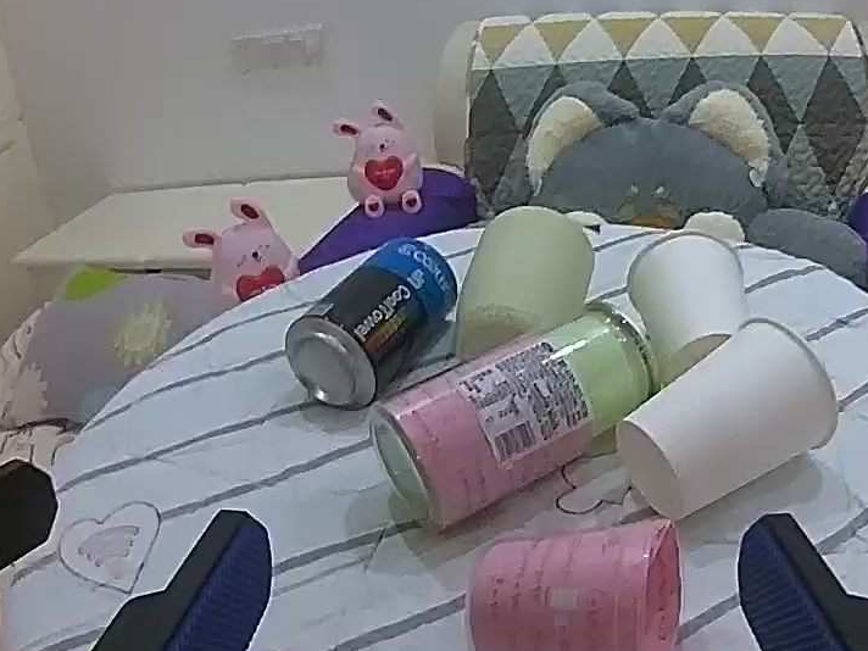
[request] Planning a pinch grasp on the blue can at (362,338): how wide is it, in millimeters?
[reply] 64
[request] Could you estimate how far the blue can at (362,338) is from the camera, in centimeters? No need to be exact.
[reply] 41
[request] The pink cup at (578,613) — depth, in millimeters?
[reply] 230
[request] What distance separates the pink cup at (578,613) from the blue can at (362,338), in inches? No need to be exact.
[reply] 9
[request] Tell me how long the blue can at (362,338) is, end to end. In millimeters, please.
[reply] 120
